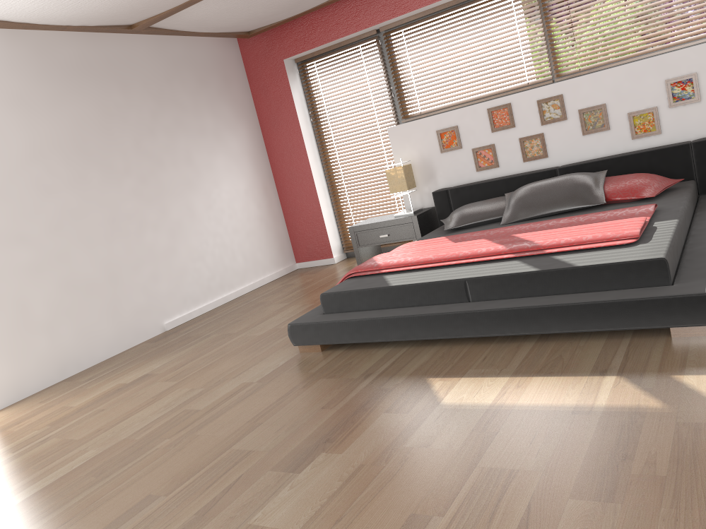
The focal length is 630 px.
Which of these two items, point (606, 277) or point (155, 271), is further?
point (155, 271)

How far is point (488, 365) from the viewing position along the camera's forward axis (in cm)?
279

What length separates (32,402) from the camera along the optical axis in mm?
4060

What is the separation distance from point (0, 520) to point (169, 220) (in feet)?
10.7

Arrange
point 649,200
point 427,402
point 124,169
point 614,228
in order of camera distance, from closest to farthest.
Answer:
point 427,402, point 614,228, point 649,200, point 124,169

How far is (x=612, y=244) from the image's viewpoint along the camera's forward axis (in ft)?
9.96

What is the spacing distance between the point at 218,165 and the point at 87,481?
383cm

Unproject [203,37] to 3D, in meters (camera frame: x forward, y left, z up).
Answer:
(5.98, 1.43, 2.18)

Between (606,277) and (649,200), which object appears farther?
(649,200)

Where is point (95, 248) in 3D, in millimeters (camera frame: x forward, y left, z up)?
(4766, 1963, 118)

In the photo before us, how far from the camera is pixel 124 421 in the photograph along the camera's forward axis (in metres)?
3.24

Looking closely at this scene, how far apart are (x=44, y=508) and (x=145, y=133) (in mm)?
3542

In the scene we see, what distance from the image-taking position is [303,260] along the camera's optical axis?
22.1 feet

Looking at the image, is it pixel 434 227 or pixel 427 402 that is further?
pixel 434 227

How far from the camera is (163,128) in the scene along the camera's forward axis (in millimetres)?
5454

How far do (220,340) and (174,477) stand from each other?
2051mm

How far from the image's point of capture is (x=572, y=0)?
16.1 feet

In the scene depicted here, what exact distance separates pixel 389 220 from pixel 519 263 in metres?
2.35

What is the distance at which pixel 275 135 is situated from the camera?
255 inches

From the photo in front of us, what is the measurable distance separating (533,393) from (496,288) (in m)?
0.78

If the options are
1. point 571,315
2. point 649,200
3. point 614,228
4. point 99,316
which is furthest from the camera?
point 99,316

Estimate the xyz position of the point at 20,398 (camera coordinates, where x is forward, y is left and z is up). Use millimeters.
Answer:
(4179, 2220, -895)

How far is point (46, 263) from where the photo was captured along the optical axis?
4.43 meters
